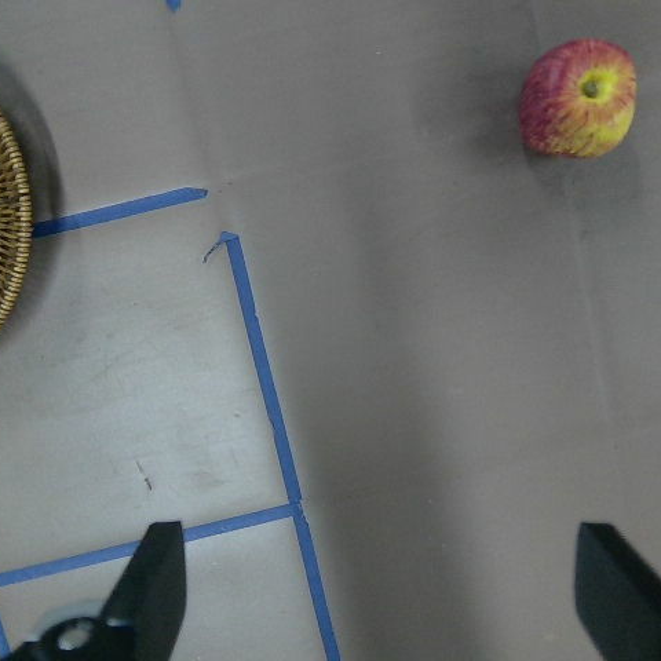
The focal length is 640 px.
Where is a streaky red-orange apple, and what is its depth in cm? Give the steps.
Location: (580, 88)
Endpoints: (577, 40), (577, 156)
Size in pixels = 156 − 40 = 116 px
Real size ≈ 6.8 cm
Distance from the camera = focal length × real size ÷ size in pixels = 640 × 6.8 ÷ 116 = 37.5 cm
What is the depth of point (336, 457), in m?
0.463
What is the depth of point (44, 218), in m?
0.430
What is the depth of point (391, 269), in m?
0.446
